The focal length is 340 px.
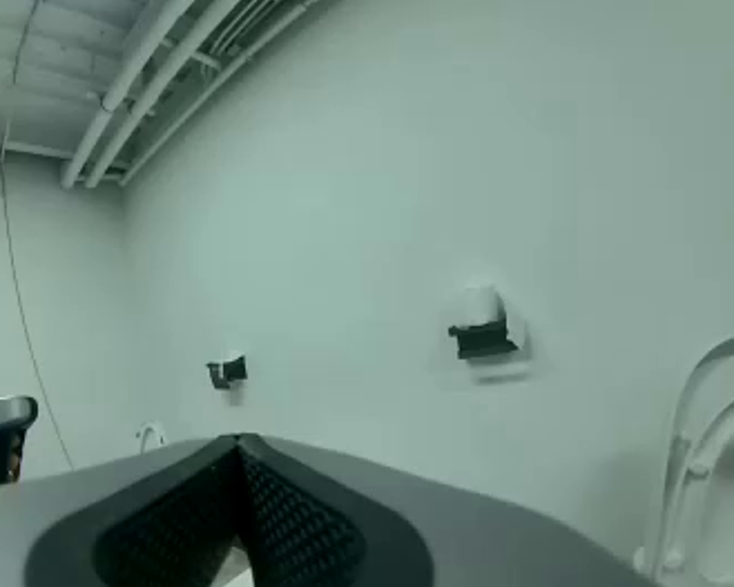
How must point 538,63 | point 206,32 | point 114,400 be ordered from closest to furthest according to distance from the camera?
point 538,63 → point 206,32 → point 114,400

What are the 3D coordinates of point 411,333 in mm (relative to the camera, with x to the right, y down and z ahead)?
(146, 129, 1130)

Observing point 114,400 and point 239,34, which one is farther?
point 114,400

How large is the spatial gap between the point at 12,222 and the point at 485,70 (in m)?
2.69

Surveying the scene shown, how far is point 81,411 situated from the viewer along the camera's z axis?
5.091 ft

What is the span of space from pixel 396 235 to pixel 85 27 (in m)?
1.91

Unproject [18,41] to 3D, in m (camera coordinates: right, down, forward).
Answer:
(-1.682, -1.357, 0.842)

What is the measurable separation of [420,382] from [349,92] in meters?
1.06

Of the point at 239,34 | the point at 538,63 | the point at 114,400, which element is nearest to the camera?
the point at 538,63

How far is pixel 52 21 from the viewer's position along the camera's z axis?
2.891 ft

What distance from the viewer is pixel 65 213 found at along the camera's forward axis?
168.9 centimetres

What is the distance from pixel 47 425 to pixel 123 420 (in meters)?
0.51

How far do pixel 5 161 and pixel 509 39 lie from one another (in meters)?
2.94

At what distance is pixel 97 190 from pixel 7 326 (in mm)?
1240

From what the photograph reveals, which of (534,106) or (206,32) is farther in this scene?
(206,32)

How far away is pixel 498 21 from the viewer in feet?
2.99

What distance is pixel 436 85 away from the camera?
3.387 ft

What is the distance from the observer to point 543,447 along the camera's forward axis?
3.122 ft

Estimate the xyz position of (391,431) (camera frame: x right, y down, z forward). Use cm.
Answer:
(10.0, 47.6, 117.0)

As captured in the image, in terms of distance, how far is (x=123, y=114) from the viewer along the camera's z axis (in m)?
1.57

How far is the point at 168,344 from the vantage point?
181.9 centimetres

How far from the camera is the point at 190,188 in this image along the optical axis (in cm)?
165.6

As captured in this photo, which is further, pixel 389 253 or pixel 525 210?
pixel 389 253
